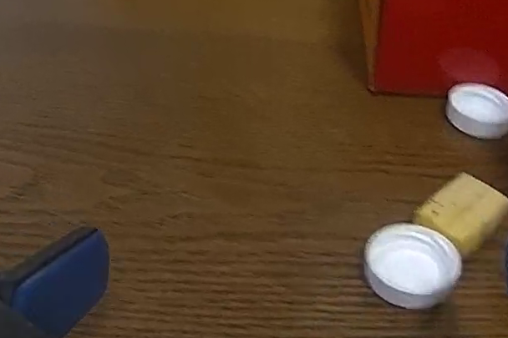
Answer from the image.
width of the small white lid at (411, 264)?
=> 0.031 metres
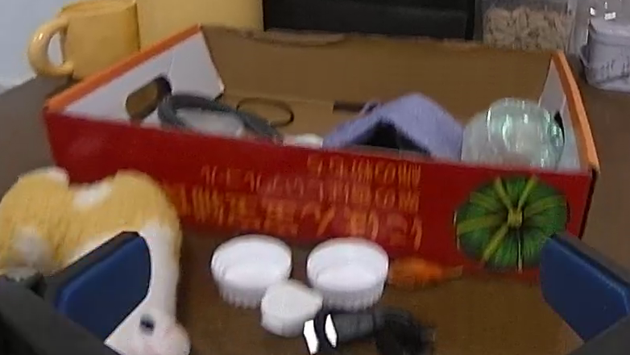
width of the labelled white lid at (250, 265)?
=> 0.040 metres
